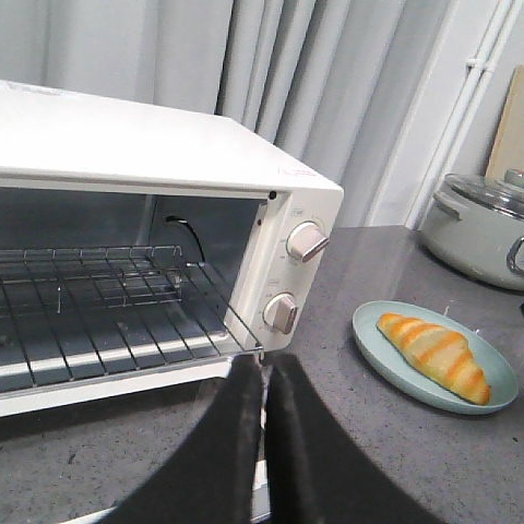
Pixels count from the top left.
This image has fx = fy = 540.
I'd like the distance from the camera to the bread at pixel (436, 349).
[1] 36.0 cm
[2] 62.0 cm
[2]
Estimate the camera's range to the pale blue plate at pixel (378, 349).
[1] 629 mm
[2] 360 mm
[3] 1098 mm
[1]
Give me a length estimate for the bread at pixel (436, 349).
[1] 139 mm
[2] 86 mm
[1]
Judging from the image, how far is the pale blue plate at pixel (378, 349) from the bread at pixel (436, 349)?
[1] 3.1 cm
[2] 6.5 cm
[2]
